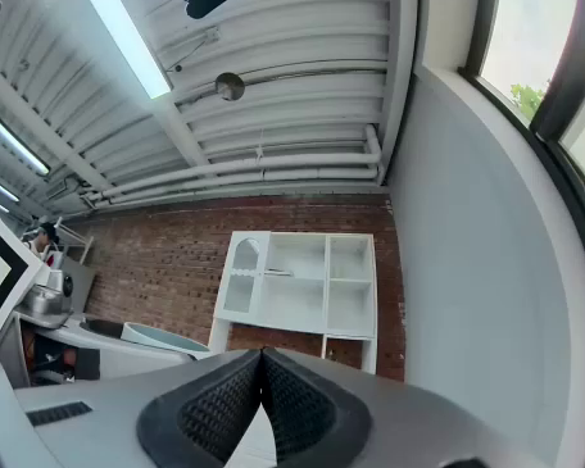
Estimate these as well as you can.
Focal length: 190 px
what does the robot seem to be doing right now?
it's hard to tell, but the gripper seems to be over a pale surface and isn't clearly holding anything.

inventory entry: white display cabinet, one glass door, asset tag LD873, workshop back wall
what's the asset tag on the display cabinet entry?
LD873

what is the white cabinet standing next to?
it's up against the brick wall at the back.

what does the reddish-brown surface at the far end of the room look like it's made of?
brick

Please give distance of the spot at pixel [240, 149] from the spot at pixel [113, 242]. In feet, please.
6.8

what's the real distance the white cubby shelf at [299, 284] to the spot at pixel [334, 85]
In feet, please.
5.0

